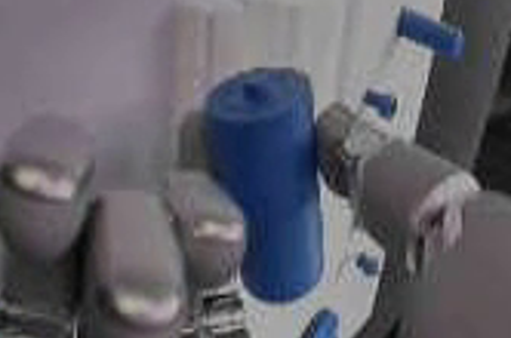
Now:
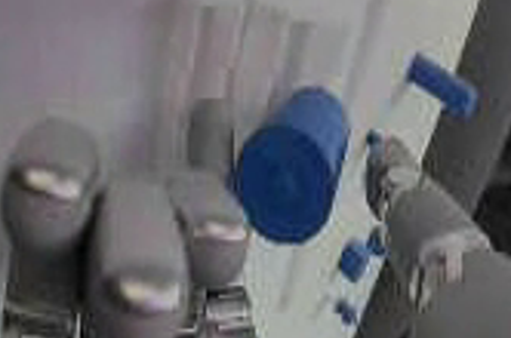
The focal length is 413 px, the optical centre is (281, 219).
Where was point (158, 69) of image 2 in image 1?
[170, 78]
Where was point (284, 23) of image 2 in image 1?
[278, 10]
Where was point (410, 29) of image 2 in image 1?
out of view
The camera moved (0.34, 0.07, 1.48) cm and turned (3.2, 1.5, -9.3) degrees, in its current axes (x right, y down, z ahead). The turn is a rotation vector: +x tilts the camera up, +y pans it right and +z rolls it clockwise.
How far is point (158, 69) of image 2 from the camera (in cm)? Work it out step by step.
In image 1: (170, 78)
Lens distortion: too large to triangulate
Estimated depth ≈ 13.0 cm
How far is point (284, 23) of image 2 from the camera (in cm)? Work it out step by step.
In image 1: (278, 10)
Lens distortion: too large to triangulate
Estimated depth ≈ 15.7 cm
